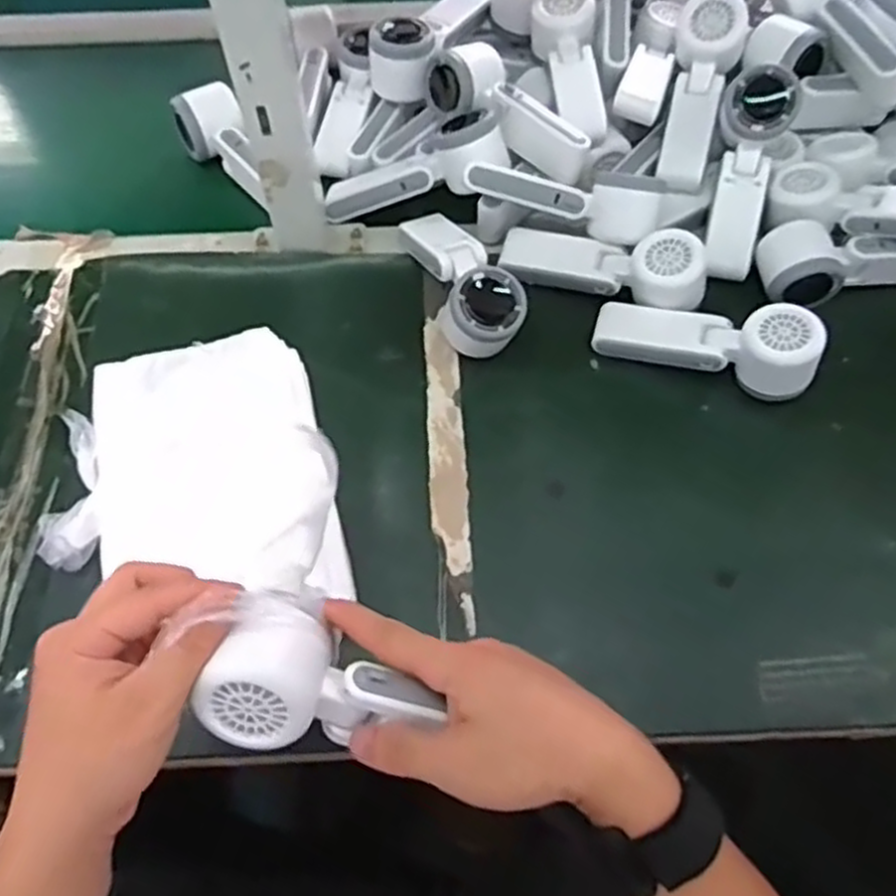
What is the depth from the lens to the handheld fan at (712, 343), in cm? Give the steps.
Edge pixels: (599, 308), (820, 362)
True span across the view ~ 18.0 cm
Apparent span = sqrt((820 - 599)**2 + (362 - 308)**2) = 228 px
Focal length ~ 760 px
Depth = focal length * true span / apparent span = 760 * 18.0 / 228 = 60.0 cm
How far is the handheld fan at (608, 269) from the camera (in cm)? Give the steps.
Edge pixels: (498, 257), (706, 273)
True span across the view ~ 16.9 cm
Apparent span = sqrt((706 - 498)**2 + (273 - 257)**2) = 209 px
Depth = focal length * true span / apparent span = 760 * 16.9 / 209 = 61.5 cm
